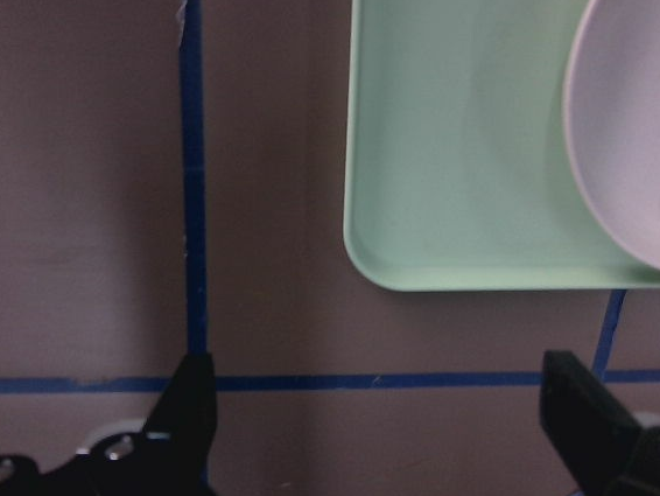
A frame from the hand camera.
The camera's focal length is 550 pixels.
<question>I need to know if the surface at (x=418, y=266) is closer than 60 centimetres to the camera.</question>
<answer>yes</answer>
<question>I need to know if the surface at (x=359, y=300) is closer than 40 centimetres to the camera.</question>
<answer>yes</answer>
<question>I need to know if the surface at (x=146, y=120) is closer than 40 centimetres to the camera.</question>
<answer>yes</answer>
